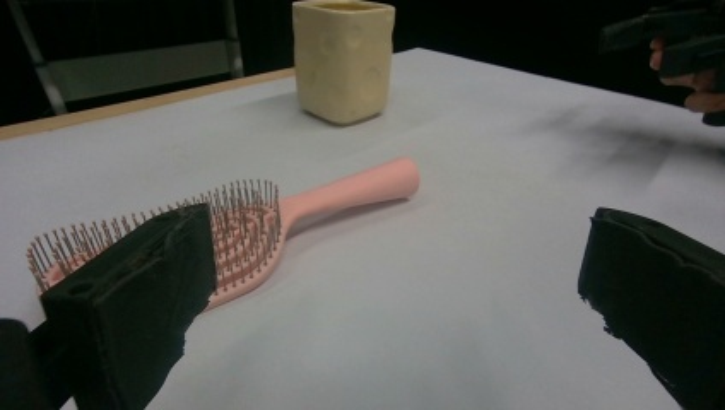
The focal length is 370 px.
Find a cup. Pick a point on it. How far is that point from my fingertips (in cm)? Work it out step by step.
Where the fingertips would meet: pixel (394, 229), depth ~ 11.4 cm
Cup: pixel (342, 29), depth ~ 33.3 cm
Ahead = object depth - fingertip depth = 33.3 - 11.4 = 21.9 cm
Right of the fingertips ~ -2.7 cm
Down from the fingertips ~ -16.6 cm
Distance = sqrt(ahead**2 + right**2 + down**2) = sqrt(21.9**2 + (-2.7)**2 + (-16.6)**2) = 27.6 cm
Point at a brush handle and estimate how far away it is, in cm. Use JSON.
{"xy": [385, 183], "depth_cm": 26.0}
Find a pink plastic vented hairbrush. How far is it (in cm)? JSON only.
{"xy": [255, 217], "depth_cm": 22.0}
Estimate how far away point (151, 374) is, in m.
0.07
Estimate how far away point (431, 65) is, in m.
0.61
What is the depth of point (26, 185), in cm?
27.7
